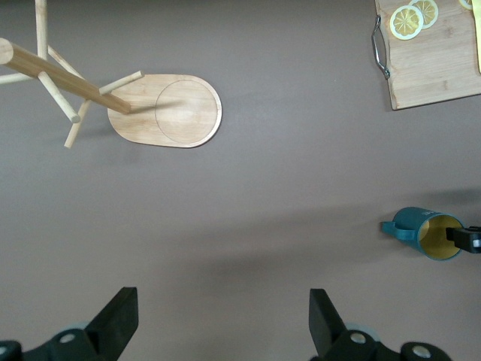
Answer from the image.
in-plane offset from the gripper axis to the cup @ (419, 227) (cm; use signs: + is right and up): [30.2, -3.8]
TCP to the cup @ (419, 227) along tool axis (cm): 31.3
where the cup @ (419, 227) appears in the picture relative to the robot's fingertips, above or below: above
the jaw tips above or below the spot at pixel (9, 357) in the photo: above
